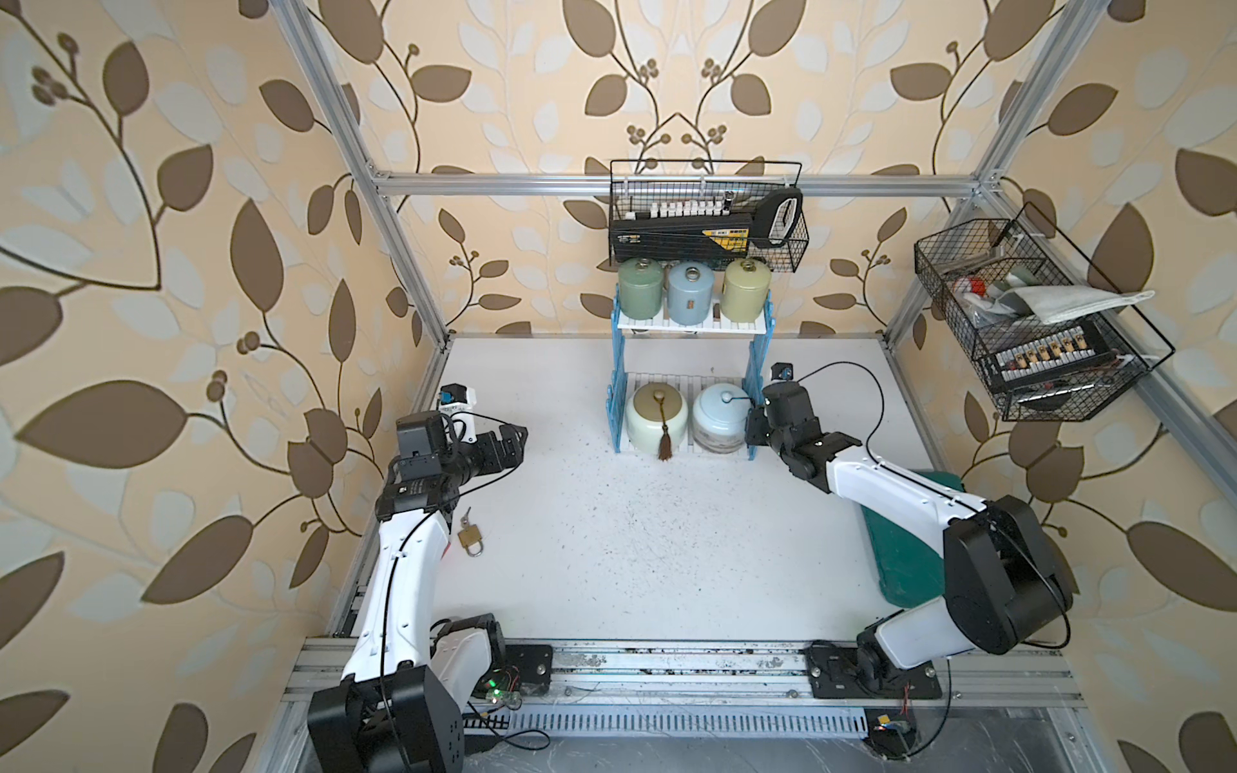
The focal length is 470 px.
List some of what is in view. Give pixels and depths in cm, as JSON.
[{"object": "blue tea canister", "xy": [690, 289], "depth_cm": 81.0}, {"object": "brass padlock", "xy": [470, 536], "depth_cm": 89.3}, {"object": "cream jar with tassel", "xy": [656, 412], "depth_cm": 92.8}, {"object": "aluminium frame rail", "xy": [373, 187], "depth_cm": 93.2}, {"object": "black yellow tool case", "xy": [737, 236], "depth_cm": 83.5}]
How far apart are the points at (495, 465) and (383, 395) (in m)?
0.459
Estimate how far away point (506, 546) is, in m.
0.892
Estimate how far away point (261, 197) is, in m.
0.689
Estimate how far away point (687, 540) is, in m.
0.892
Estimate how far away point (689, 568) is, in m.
0.861
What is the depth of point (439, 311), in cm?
121.6
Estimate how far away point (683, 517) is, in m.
0.924
